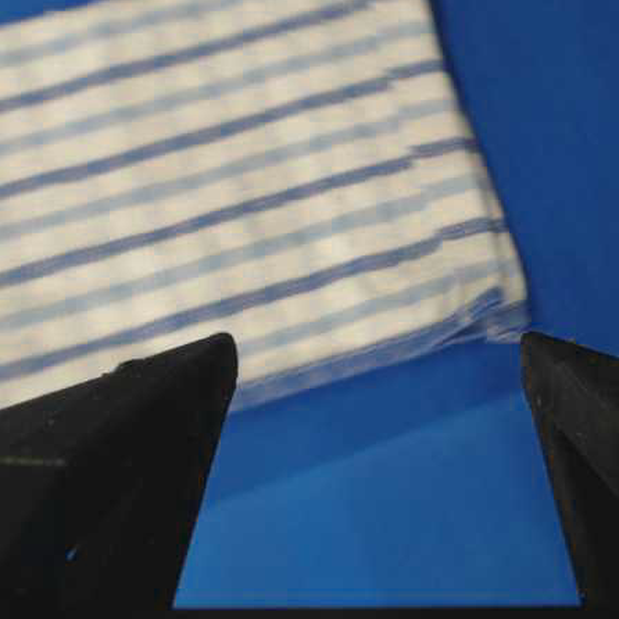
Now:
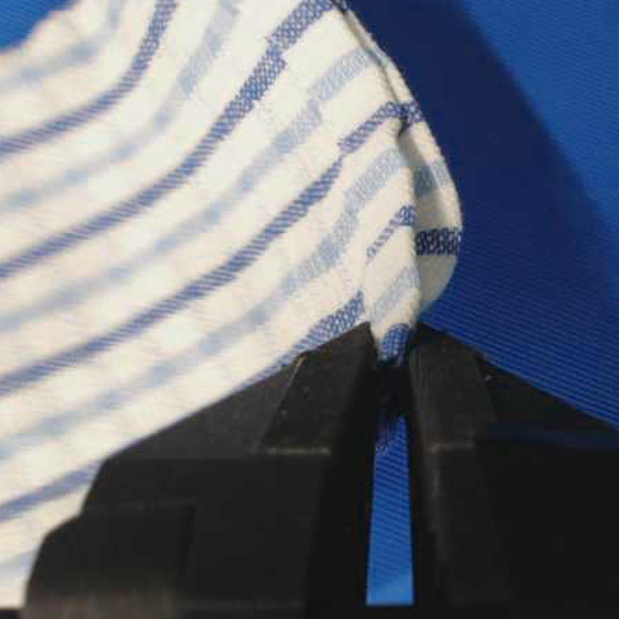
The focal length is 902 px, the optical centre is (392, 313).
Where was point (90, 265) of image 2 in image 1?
[308, 138]
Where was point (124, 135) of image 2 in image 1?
[339, 41]
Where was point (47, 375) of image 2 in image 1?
[272, 215]
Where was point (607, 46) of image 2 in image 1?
out of view
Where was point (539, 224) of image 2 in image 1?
out of view
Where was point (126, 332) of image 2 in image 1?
[332, 190]
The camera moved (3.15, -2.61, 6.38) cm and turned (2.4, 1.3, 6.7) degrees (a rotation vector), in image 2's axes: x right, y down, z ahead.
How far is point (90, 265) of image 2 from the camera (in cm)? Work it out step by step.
In image 1: (308, 138)
Lens distortion: small
Corrected for the turn = (308, 138) rotated by (-2.4, -1.3, -6.7) degrees = (270, 189)
Parallax in x = 270 - 90 = 180 px
Pixels from centre = 270 - 392 = -122 px
Depth = (focal length * move right - pixels from centre * move ahead) / parallax = (902 * 3.15 - (-122) * 6.38) / 180 = (2841.3 - (-778.36)) / 180 = 3619.66 / 180 = 20.1 cm
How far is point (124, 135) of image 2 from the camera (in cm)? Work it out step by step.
In image 1: (339, 41)
Lens distortion: small
Corrected for the turn = (339, 41) rotated by (-2.4, -1.3, -6.7) degrees = (290, 90)
Parallax in x = 290 - 124 = 166 px
Pixels from centre = 290 - 392 = -102 px
Depth = (focal length * move right - pixels from centre * move ahead) / parallax = (902 * 3.15 - (-102) * 6.38) / 166 = (2841.3 - (-650.76)) / 166 = 3492.06 / 166 = 21.0 cm
